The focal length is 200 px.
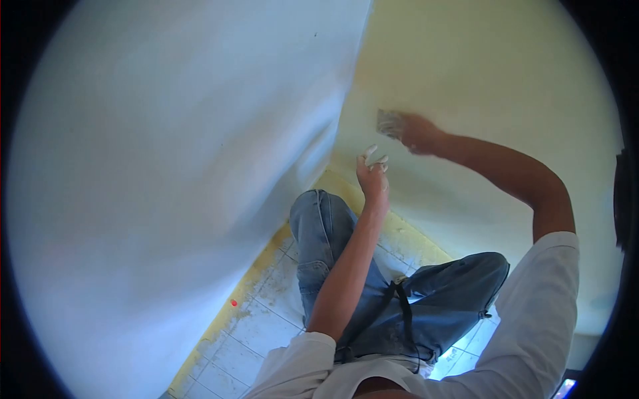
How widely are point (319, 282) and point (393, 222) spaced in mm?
755

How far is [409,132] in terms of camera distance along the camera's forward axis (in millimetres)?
414

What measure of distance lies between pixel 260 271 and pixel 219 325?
42.1 cm

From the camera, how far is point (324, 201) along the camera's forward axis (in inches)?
17.07

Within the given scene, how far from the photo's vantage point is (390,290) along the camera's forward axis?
1.473 ft

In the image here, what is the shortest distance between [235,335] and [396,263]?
0.97m

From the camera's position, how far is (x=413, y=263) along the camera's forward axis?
99.6 centimetres

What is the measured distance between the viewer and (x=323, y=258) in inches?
15.95

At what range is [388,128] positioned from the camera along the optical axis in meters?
0.49

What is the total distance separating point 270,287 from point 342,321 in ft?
2.28

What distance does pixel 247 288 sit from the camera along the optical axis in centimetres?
92.9

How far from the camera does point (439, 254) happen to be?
1.02 meters

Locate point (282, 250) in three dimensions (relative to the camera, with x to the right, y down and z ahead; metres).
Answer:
(-0.176, 0.247, 0.978)

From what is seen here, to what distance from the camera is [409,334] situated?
391mm

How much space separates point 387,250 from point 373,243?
0.69m

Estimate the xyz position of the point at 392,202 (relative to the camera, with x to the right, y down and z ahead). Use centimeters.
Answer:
(38.1, 1.0, 99.9)

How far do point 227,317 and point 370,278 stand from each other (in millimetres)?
871

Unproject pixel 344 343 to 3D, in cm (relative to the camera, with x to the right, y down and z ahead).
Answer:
(5.9, 32.1, 37.4)
